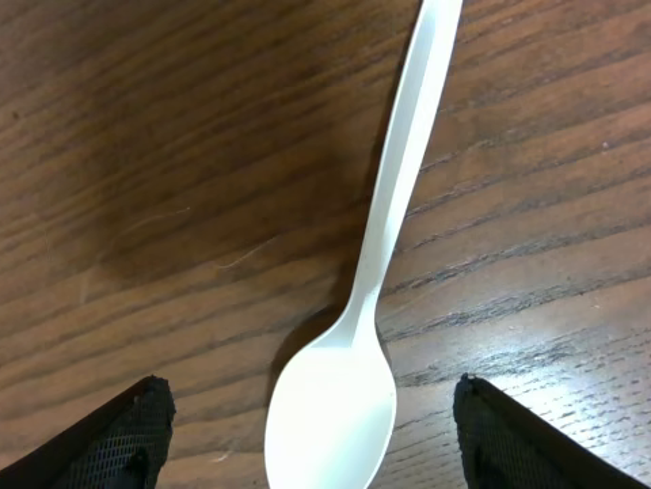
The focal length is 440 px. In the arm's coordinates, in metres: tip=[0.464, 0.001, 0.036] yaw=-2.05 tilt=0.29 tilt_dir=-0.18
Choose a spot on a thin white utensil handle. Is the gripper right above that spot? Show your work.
Thin white utensil handle: at (423, 72)
Going straight down, the gripper lands at: (315, 339)
Offset right in the picture ≈ 0.027 m
Offset up in the picture ≈ 0.075 m
Picture right, in the arm's axes = (cos(yaw), sin(yaw)) = (cos(-2.05), sin(-2.05)) = (-0.461, -0.887)
Picture up, in the arm's axes = (-sin(yaw), cos(yaw)) = (0.887, -0.461)
Move = offset right × picture right + offset up × picture up = 0.027 × (-0.461, -0.887) + 0.075 × (0.887, -0.461) = (0.054, -0.059) m
Target = tip + move = (0.464, 0.001) + (0.054, -0.059) = (0.518, -0.058) m
Distance to move = √(0.054² + (-0.059)²) = 0.080 m
Lined up (within 0.02 m)? 0.080 ≥ 0.02, so no
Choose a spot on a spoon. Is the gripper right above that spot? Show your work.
Spoon: at (330, 420)
Going straight down, the gripper lands at: (315, 339)
Offset right in the picture ≈ 0.004 m
Offset up in the picture ≈ -0.026 m
Picture right, in the arm's axes = (cos(yaw), sin(yaw)) = (cos(-2.05), sin(-2.05)) = (-0.461, -0.887)
Picture up, in the arm's axes = (-sin(yaw), cos(yaw)) = (0.887, -0.461)
Move = offset right × picture right + offset up × picture up = 0.004 × (-0.461, -0.887) + (-0.026) × (0.887, -0.461) = (-0.025, 0.008) m
Target = tip + move = (0.464, 0.001) + (-0.025, 0.008) = (0.439, 0.009) m
Distance to move = √((-0.025)² + 0.008²) = 0.026 m
Lined up (within 0.02 m)? 0.026 ≥ 0.02, so no
